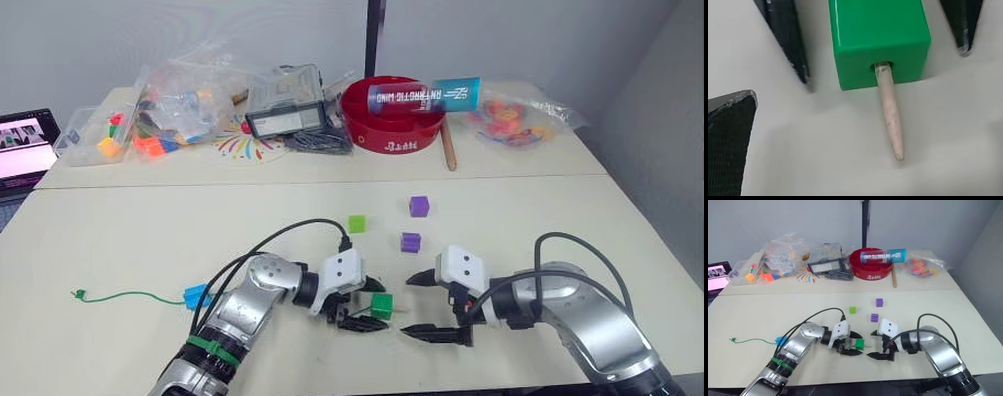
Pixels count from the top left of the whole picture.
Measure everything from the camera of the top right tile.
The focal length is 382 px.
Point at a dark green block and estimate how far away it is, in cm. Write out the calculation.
Position in the image: (879, 26)
Opposite edges: (832, 33), (926, 21)
Apparent size = √((926 − 832)² + (33 − 21)²) = 95 px
Actual size ≈ 2.8 cm
Distance = focal length × actual size ÷ apparent size = 382 × 2.8 ÷ 95 = 11.3 cm
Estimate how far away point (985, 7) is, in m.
0.144
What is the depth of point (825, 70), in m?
0.136
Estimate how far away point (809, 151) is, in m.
0.123
